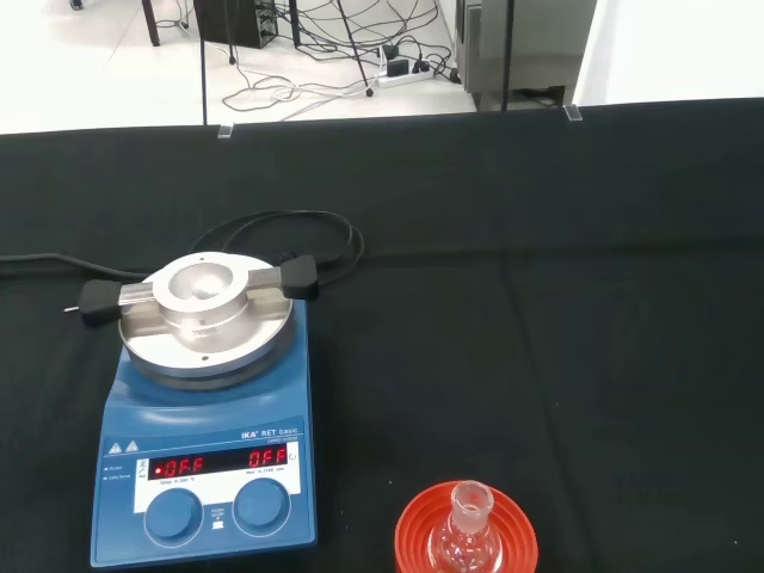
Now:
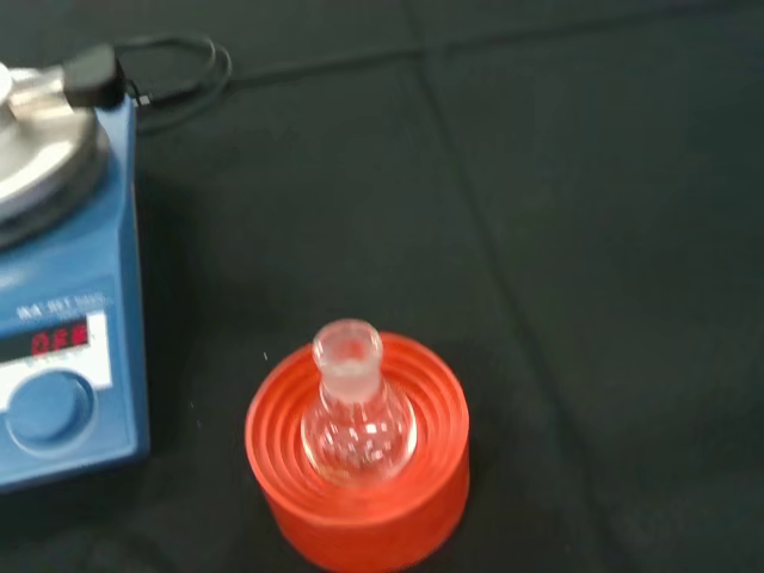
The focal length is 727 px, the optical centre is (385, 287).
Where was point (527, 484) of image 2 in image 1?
out of view
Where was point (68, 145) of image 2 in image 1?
[279, 321]
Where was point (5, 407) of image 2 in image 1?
[232, 500]
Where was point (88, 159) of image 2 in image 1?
[288, 330]
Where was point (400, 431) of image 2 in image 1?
[491, 554]
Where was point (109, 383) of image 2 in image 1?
[299, 492]
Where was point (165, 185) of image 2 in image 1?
[316, 338]
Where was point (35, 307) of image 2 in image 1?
[253, 433]
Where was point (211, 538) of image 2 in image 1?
out of view
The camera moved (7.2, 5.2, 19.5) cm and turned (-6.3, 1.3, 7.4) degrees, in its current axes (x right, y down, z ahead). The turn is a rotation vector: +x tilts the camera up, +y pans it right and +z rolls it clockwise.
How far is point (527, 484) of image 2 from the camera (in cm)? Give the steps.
Match in image 1: out of view, so can't triangulate
Depth by eye ≈ 33.2 cm
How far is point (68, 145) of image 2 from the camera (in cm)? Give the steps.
Match in image 1: (279, 321)
Lens distortion: small
Corrected for the turn = (279, 321) rotated by (6.3, -1.3, -7.4) degrees = (262, 256)
Parallax in x = 262 − 68 = 194 px
Pixels from centre = 262 − 385 = -123 px
Depth = (focal length × move right − pixels from centre × move ahead) ÷ parallax = (727 × 7.2 − (-123) × 19.5) ÷ 194 = (5234.4 − (-2398.5)) ÷ 194 = 7632.9 ÷ 194 = 39.3 cm
